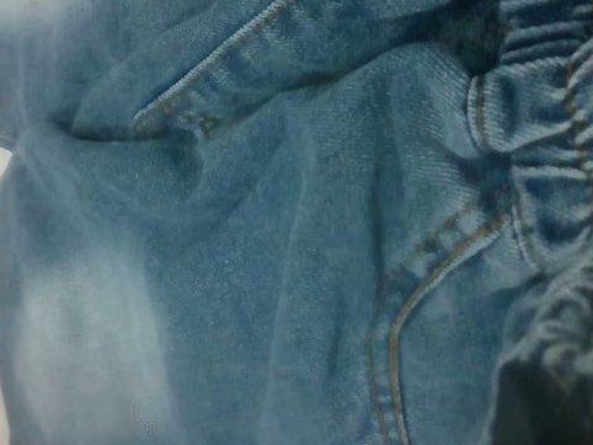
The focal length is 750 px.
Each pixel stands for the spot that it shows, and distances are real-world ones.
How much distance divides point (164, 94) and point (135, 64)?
0.068 ft

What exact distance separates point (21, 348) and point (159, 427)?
0.361 ft

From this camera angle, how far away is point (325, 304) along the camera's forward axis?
0.22 metres

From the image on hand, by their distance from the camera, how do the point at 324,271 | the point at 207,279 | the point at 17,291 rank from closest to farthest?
the point at 324,271 → the point at 207,279 → the point at 17,291

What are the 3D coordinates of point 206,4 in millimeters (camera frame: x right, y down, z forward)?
(-32, -78, 265)

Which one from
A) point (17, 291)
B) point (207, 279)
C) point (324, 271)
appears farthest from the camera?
point (17, 291)

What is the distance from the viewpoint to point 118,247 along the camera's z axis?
331mm

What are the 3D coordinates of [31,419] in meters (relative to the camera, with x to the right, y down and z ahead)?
(-0.143, 0.106, 0.404)

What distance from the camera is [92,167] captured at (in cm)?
31.7

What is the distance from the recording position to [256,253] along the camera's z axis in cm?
26.4

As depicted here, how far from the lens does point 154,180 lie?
0.950 feet

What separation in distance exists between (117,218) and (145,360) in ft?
0.22

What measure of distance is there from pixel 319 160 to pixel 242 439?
0.12 meters

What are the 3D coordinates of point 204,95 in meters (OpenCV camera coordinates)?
(-0.032, -0.045, 0.263)

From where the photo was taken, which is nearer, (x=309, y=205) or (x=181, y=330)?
(x=309, y=205)

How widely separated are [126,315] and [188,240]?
69mm

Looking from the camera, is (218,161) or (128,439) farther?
(128,439)

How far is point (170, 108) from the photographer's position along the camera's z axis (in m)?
0.28

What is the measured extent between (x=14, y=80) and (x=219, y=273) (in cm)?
20.1

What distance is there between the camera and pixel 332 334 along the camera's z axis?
222 mm

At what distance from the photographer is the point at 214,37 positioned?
0.815ft

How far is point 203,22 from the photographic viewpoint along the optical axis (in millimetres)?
254

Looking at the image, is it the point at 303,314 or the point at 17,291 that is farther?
the point at 17,291
